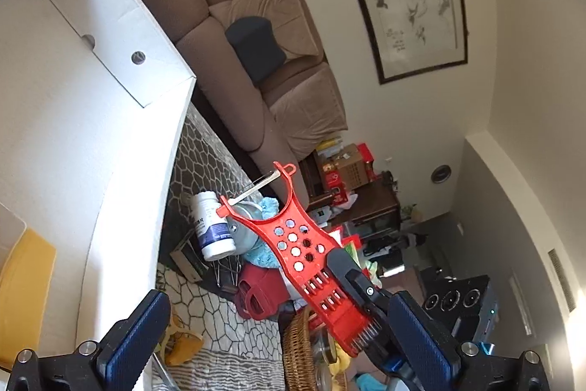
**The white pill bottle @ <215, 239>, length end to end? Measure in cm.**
I'd guess 9.8 cm.

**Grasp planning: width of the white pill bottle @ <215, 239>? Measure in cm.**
I'd put it at 4.5 cm.

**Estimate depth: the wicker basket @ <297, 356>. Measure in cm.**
About 52.9 cm from the camera.

